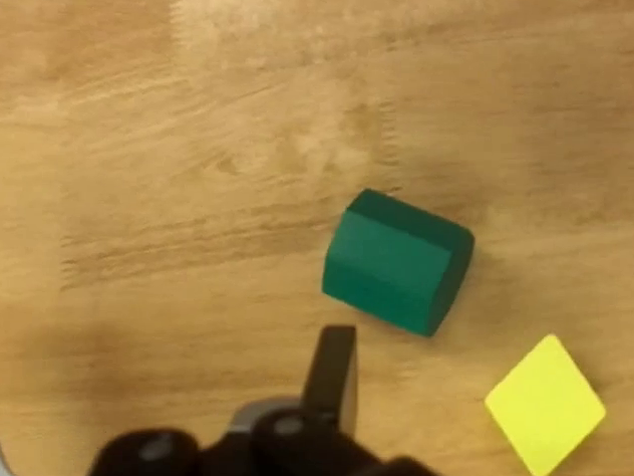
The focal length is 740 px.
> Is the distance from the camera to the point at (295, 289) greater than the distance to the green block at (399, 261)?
yes
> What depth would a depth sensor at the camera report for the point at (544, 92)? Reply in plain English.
About 25.5 centimetres from the camera.
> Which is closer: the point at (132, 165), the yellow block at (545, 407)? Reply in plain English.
Looks like the yellow block at (545, 407).
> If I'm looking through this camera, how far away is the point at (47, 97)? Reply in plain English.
Roughly 31.6 centimetres from the viewpoint.
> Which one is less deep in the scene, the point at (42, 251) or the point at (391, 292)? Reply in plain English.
The point at (391, 292) sits closer.
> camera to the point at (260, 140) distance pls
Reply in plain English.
Estimated at 28.4 centimetres.
